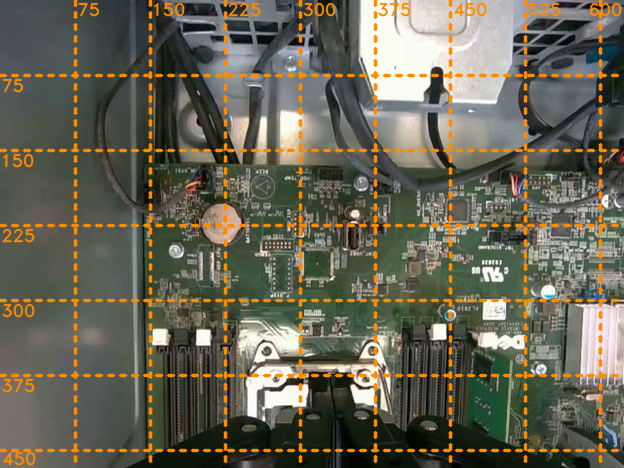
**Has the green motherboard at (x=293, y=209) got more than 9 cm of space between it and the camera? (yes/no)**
Yes

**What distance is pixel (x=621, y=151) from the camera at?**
Around 20.0 cm

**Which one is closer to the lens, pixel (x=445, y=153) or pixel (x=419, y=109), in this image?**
Pixel (x=419, y=109)

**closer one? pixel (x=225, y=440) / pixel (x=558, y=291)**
Pixel (x=225, y=440)

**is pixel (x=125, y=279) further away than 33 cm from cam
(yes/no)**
No

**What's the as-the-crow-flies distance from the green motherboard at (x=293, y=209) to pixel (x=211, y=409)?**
Around 11.3 cm

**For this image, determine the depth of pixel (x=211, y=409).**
Around 20.1 cm

